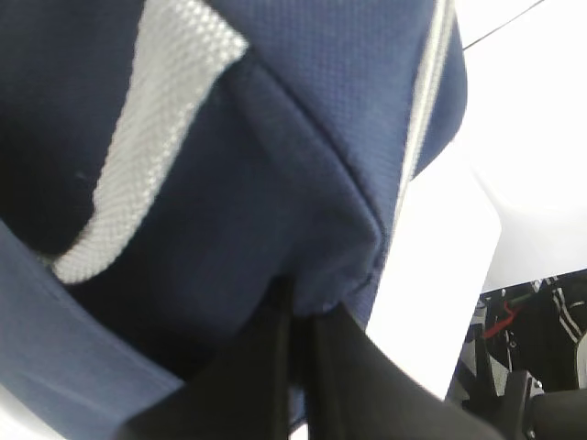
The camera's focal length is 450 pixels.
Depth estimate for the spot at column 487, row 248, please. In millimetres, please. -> 623 millimetres
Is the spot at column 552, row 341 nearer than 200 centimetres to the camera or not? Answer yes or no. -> yes
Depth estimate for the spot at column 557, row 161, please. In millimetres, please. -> 636 millimetres
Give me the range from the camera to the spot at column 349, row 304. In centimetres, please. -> 10.6 centimetres
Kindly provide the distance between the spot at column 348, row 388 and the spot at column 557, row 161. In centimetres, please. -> 67.8 centimetres
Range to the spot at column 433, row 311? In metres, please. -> 0.482 metres
